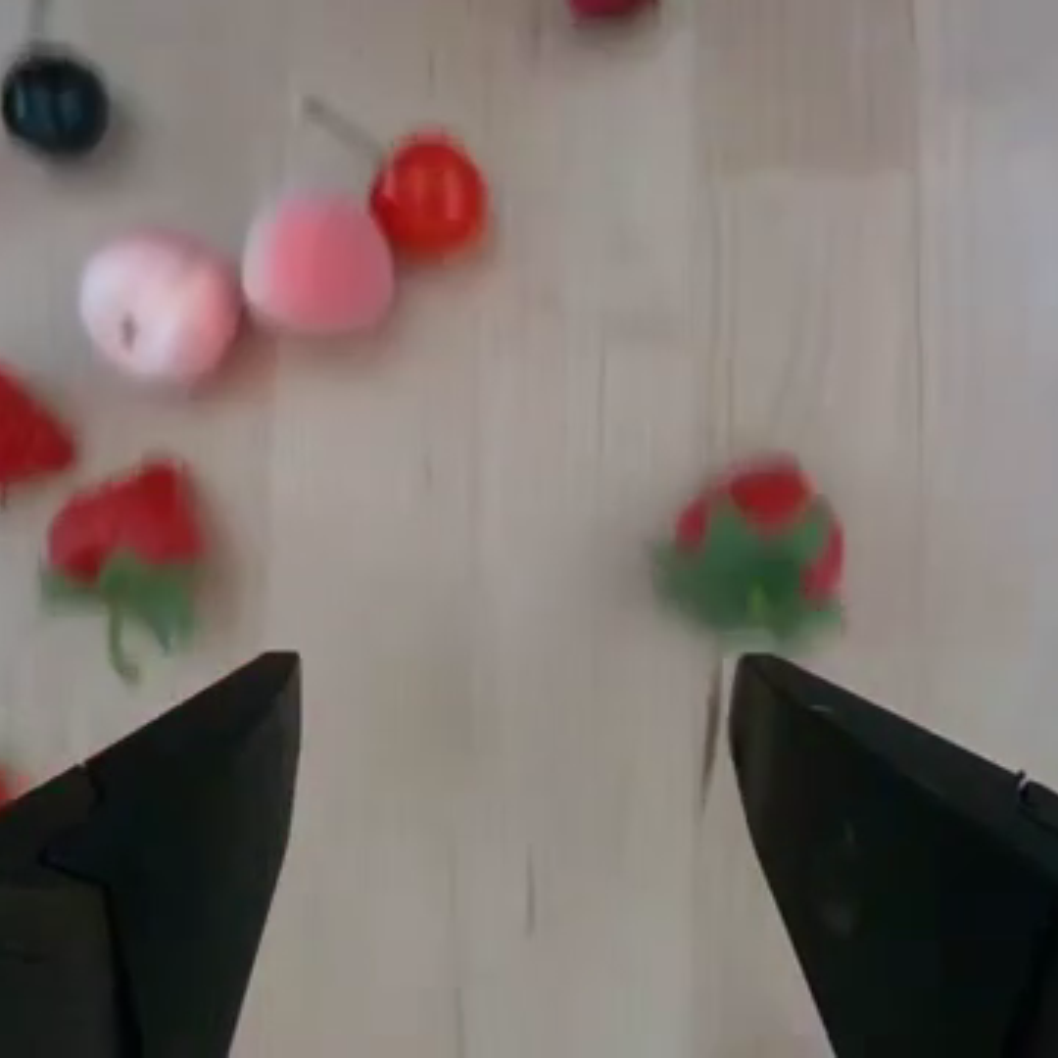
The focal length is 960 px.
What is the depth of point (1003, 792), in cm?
7.1
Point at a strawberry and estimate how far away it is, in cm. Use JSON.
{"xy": [127, 548], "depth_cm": 19.4}
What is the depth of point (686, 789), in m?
0.200
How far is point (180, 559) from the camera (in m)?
0.198
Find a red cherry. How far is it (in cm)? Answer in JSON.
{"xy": [427, 189], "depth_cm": 19.9}
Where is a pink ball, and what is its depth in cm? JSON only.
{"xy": [315, 260], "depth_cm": 19.1}
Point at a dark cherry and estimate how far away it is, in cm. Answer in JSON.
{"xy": [54, 101], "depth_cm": 21.2}
